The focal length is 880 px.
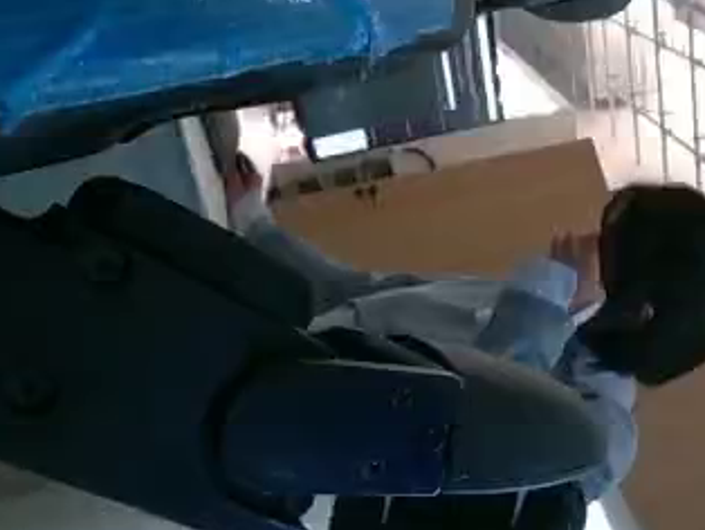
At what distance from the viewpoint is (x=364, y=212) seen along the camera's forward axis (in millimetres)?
3688

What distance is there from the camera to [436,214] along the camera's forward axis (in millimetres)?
3684

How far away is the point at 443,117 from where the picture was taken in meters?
1.549

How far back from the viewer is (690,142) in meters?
4.558

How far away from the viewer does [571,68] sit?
478.4 cm

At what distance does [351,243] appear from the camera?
3.554 meters

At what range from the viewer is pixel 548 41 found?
477.0 cm

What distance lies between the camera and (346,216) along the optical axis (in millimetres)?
3674
